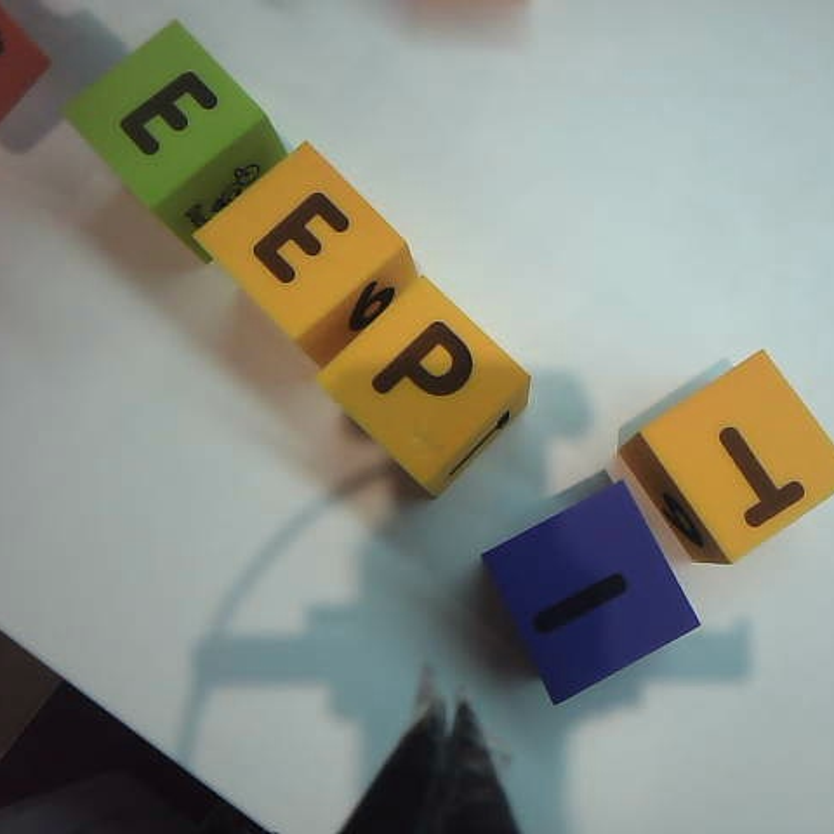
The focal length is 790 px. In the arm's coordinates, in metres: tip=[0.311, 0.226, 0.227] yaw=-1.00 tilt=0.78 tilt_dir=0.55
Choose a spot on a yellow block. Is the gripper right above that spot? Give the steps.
Yellow block: pixel (737, 461)
Going straight down, the gripper lands at: (484, 637)
Error right in the picture ~ 0.080 m
Error up in the picture ~ 0.058 m
Picture right, in the arm's axes = (cos(yaw), sin(yaw)) = (cos(-1.00), sin(-1.00)) = (0.540, -0.841)
Picture up, in the arm's axes = (-sin(yaw), cos(yaw)) = (0.841, 0.540)
Move = error right * picture right + error up * picture up = 0.080 * (0.540, -0.841) + 0.058 * (0.841, 0.540) = (0.092, -0.036) m
Target = tip + move = (0.311, 0.226) + (0.092, -0.036) = (0.403, 0.190) m
Length of the move = sqrt(0.092**2 + (-0.036)**2) = 0.099 m
Lined up (within 0.02 m)? 0.099 >= 0.02, so no
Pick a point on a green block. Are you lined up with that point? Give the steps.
Green block: pixel (165, 117)
Going straight down, the gripper lands at: (484, 637)
Error right in the picture ~ -0.111 m
Error up in the picture ~ 0.169 m
Picture right, in the arm's axes = (cos(yaw), sin(yaw)) = (cos(-1.00), sin(-1.00)) = (0.540, -0.841)
Picture up, in the arm's axes = (-sin(yaw), cos(yaw)) = (0.841, 0.540)
Move = error right * picture right + error up * picture up = -0.111 * (0.540, -0.841) + 0.169 * (0.841, 0.540) = (0.082, 0.185) m
Target = tip + move = (0.311, 0.226) + (0.082, 0.185) = (0.393, 0.411) m
Length of the move = sqrt(0.082**2 + 0.185**2) = 0.202 m
Lined up (within 0.02 m)? 0.202 >= 0.02, so no
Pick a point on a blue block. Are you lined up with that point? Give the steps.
Blue block: pixel (586, 582)
Going straight down, the gripper lands at: (484, 637)
Error right in the picture ~ 0.033 m
Error up in the picture ~ 0.019 m
Picture right, in the arm's axes = (cos(yaw), sin(yaw)) = (cos(-1.00), sin(-1.00)) = (0.540, -0.841)
Picture up, in the arm's axes = (-sin(yaw), cos(yaw)) = (0.841, 0.540)
Move = error right * picture right + error up * picture up = 0.033 * (0.540, -0.841) + 0.019 * (0.841, 0.540) = (0.034, -0.017) m
Target = tip + move = (0.311, 0.226) + (0.034, -0.017) = (0.345, 0.209) m
Length of the move = sqrt(0.034**2 + (-0.017)**2) = 0.038 m
Lined up (within 0.02 m)? 0.038 >= 0.02, so no
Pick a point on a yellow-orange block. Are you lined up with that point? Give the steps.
Yellow-orange block: pixel (424, 381)
Going straight down, the gripper lands at: (484, 637)
Error right in the picture ~ -0.021 m
Error up in the picture ~ 0.081 m
Picture right, in the arm's axes = (cos(yaw), sin(yaw)) = (cos(-1.00), sin(-1.00)) = (0.540, -0.841)
Picture up, in the arm's axes = (-sin(yaw), cos(yaw)) = (0.841, 0.540)
Move = error right * picture right + error up * picture up = -0.021 * (0.540, -0.841) + 0.081 * (0.841, 0.540) = (0.057, 0.061) m
Target = tip + move = (0.311, 0.226) + (0.057, 0.061) = (0.368, 0.287) m
Length of the move = sqrt(0.057**2 + 0.061**2) = 0.083 m
Lined up (within 0.02 m)? 0.083 >= 0.02, so no
